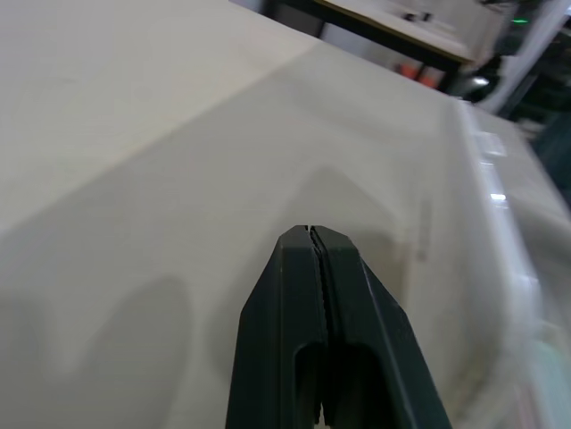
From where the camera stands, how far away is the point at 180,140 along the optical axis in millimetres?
221

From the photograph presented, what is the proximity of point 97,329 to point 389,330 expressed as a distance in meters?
0.098

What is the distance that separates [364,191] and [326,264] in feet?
0.564

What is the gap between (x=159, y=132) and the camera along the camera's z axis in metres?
0.220

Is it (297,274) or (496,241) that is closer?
(297,274)

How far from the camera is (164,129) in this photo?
22.5 cm

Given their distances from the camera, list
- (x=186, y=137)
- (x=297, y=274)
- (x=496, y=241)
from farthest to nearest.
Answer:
(x=186, y=137), (x=496, y=241), (x=297, y=274)

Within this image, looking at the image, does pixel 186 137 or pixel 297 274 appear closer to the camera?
pixel 297 274

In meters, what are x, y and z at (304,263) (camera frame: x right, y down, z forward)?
(0.004, 0.010, 0.071)

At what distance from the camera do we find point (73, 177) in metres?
0.166

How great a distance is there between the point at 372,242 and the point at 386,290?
126 mm

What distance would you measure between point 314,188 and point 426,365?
0.555 feet

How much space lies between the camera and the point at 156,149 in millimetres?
205

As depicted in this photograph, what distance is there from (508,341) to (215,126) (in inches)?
8.68

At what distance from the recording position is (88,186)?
0.542 ft

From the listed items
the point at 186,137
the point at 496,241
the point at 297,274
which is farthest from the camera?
the point at 186,137

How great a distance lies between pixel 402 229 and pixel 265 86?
20.5 cm

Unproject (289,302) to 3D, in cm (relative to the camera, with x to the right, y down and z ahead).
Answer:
(0.1, 1.6, 6.3)

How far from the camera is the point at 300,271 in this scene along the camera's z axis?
0.227 feet

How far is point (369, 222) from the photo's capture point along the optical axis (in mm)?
209

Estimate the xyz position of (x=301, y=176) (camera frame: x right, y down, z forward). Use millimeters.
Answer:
(11, -26, 230)

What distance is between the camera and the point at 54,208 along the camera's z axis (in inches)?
5.85
